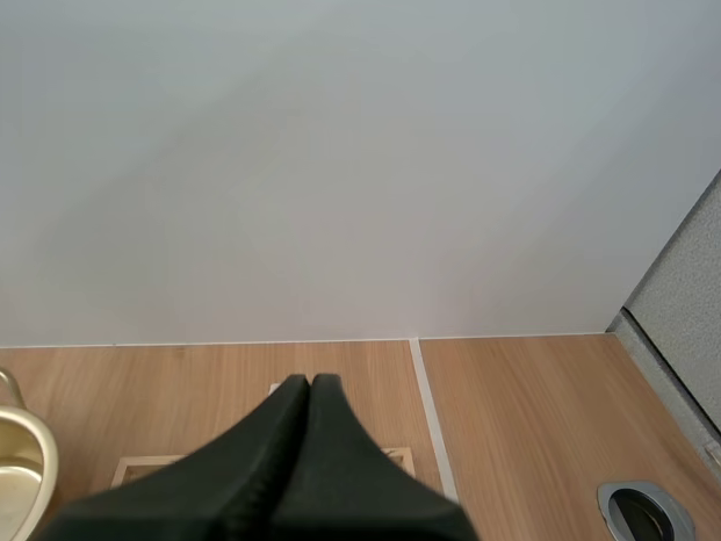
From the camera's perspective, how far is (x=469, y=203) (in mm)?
418

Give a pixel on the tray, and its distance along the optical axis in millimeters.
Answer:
(135, 463), 394 millimeters

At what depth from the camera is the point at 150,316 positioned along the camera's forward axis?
1.605 feet

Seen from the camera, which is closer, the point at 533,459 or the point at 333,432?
the point at 333,432

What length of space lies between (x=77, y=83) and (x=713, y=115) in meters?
0.50

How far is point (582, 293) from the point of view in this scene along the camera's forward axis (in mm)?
524

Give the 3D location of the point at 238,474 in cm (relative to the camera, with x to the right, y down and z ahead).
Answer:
(-1.7, 2.8, 6.2)

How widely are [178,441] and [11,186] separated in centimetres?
26.8

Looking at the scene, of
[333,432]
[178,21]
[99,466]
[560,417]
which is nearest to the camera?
[333,432]

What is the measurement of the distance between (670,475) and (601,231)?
251mm

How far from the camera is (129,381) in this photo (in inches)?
18.97

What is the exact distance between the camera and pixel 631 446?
45.9cm

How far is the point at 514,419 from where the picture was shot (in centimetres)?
47.5

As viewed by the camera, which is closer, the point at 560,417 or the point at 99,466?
the point at 99,466

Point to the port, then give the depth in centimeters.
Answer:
(643, 513), 40.9 centimeters

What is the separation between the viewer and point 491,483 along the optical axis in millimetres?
421

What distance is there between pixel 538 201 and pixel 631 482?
11.31 inches

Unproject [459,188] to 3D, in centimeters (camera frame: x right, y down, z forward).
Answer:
(8.9, -7.4, 40.6)

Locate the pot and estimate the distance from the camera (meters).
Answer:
(19, 463), 0.377 meters

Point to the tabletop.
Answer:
(525,418)

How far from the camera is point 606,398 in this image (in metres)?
0.50
